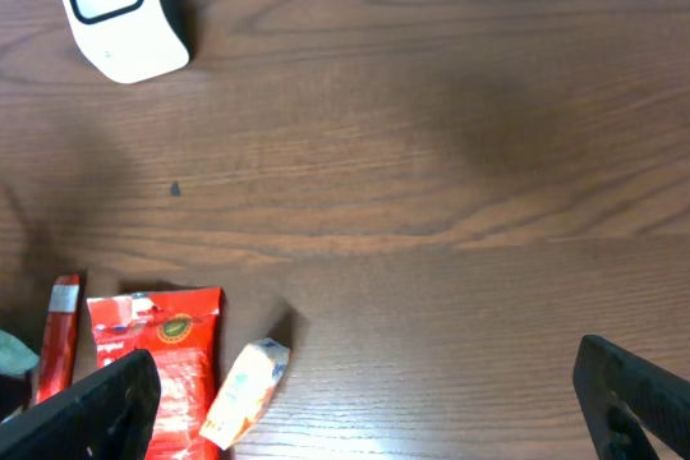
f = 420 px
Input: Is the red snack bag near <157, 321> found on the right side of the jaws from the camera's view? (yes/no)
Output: No.
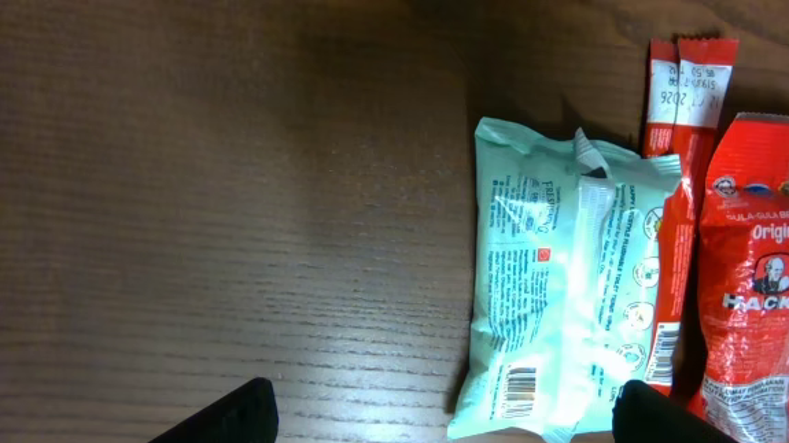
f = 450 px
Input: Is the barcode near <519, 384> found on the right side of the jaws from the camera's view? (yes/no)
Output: Yes.
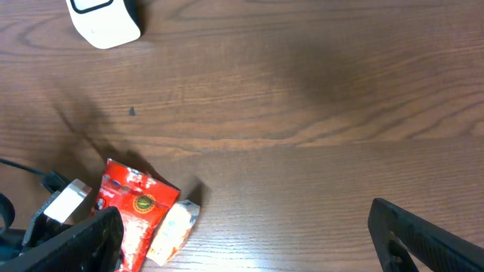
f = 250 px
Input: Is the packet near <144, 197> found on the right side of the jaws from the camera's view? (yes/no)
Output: No.
